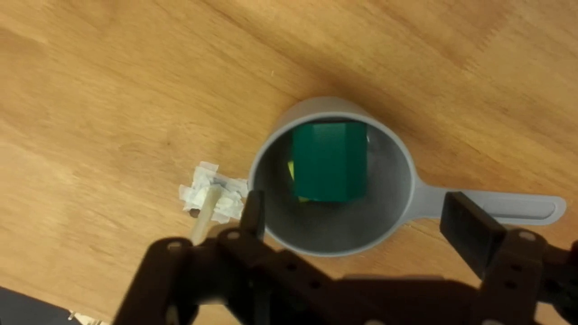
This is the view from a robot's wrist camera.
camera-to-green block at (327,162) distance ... 171 millimetres
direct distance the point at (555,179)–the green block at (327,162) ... 178 millimetres
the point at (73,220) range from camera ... 255 millimetres
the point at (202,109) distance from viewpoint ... 215 millimetres
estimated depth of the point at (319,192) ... 177 millimetres
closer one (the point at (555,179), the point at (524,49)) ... The point at (524,49)
